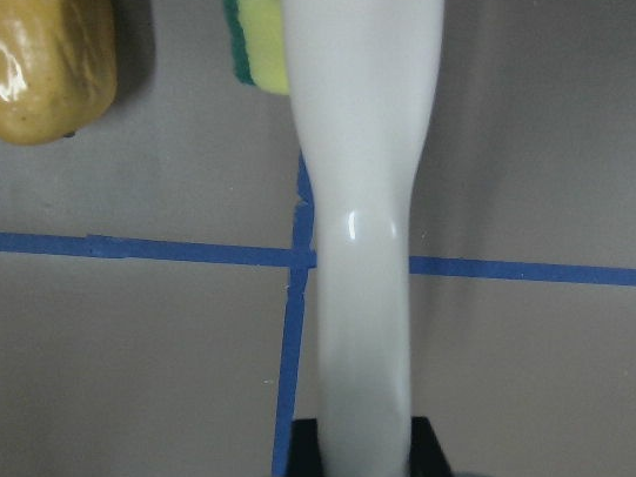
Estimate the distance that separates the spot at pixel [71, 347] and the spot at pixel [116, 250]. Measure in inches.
2.4 in or so.

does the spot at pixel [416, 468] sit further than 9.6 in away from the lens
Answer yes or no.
no

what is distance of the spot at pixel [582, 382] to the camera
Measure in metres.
The depth is 0.320 m.

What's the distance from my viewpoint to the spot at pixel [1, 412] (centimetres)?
It's 29.2 cm away.

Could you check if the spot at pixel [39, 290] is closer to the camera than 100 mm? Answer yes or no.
no

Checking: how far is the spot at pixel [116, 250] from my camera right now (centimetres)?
26.6 cm or so.

